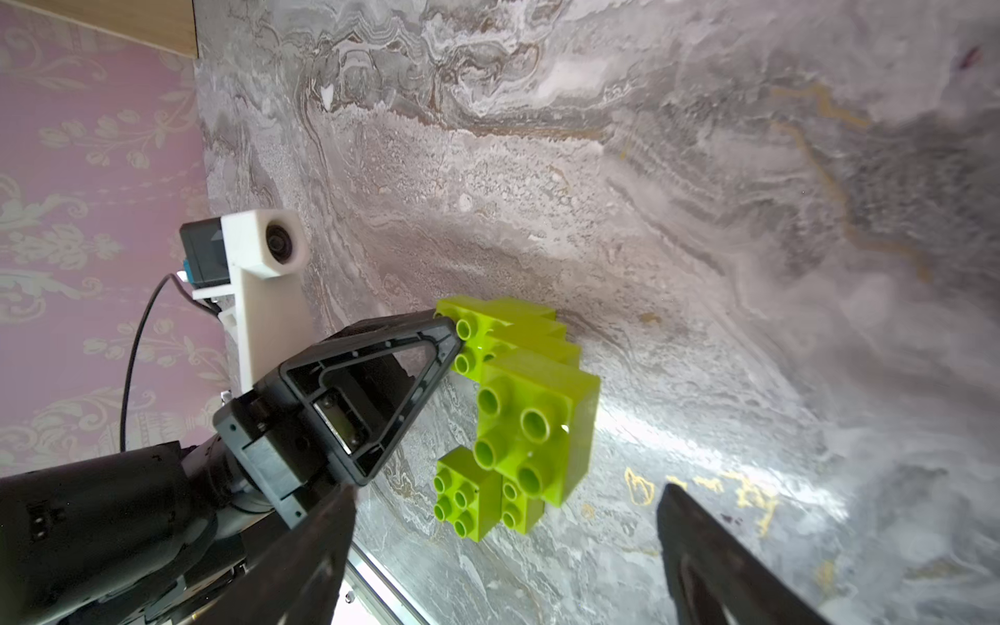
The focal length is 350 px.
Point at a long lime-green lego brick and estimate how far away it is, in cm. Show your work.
Pixel: (466, 487)
Opposite edges: (437, 470), (497, 521)
Apparent span = √((497 − 437)² + (521 − 470)²) = 79 px
Physical span ≈ 4.1 cm
Distance from the camera = focal length × physical span ÷ apparent span = 350 × 4.1 ÷ 79 = 18.2 cm
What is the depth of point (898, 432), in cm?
10.9
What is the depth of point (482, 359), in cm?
16.0
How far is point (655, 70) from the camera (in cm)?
13.8
